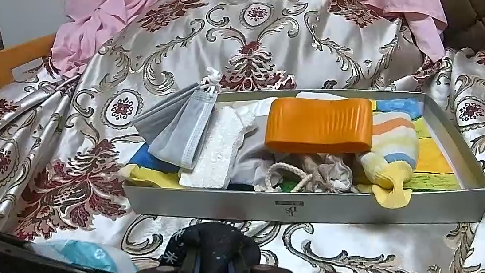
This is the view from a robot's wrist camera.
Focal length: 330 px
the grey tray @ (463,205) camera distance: 21 centimetres.
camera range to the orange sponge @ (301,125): 27 centimetres.
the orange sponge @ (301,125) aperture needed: 4 centimetres.
